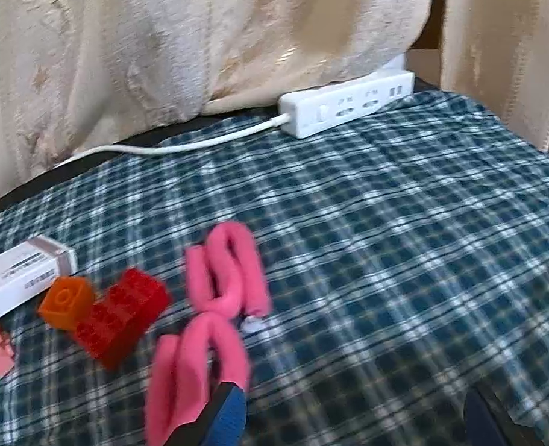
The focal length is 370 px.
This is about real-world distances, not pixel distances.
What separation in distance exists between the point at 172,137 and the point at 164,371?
0.306 meters

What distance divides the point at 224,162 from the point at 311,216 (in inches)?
4.87

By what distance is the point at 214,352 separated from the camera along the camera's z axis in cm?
19.5

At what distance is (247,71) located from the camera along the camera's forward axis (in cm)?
41.6

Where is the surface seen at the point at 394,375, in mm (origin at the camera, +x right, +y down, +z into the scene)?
(61, 79, 174)

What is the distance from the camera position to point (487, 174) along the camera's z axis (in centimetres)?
31.0

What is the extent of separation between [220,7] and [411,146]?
0.246 metres

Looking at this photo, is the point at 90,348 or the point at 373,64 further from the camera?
the point at 373,64

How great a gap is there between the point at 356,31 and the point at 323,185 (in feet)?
0.533

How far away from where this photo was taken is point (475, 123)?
39.6 centimetres

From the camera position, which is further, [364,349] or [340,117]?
[340,117]

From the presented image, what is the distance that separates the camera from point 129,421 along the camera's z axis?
0.170 m

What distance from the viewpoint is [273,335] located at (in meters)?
0.204

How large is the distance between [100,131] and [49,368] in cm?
30.1

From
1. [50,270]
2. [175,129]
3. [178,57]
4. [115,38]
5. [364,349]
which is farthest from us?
[175,129]

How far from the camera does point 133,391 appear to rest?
0.607 feet

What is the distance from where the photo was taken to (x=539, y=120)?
44.9 centimetres

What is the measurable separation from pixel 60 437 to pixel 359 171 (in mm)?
306

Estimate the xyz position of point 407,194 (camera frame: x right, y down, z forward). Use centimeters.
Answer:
(10.8, -2.6, 29.3)

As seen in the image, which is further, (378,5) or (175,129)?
(175,129)

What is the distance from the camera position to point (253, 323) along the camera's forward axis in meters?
0.211

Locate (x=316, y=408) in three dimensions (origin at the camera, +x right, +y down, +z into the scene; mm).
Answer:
(18, 91, 165)

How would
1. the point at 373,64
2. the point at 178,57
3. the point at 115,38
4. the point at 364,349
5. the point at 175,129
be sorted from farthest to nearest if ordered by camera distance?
the point at 175,129 > the point at 373,64 > the point at 178,57 > the point at 115,38 > the point at 364,349
